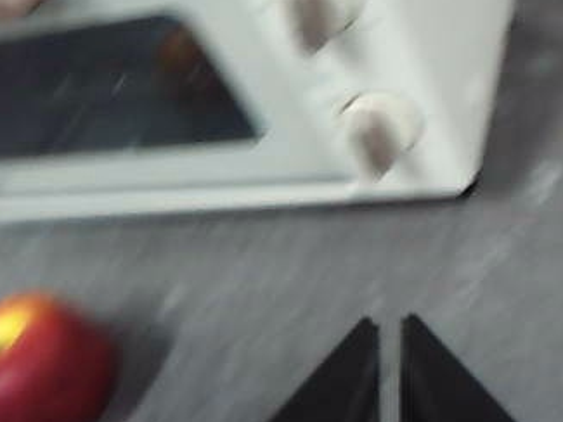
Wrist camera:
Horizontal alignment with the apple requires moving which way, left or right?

left

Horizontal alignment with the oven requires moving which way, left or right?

left

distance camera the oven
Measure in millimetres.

377

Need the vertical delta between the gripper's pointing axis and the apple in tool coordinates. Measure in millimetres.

down: 149

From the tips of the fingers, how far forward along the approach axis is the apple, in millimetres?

194

